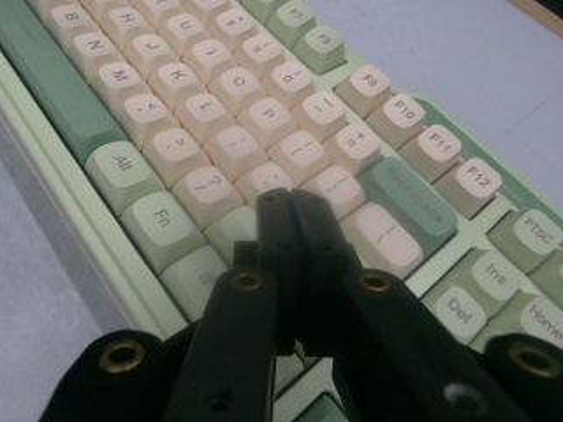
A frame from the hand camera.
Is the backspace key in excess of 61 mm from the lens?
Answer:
Yes
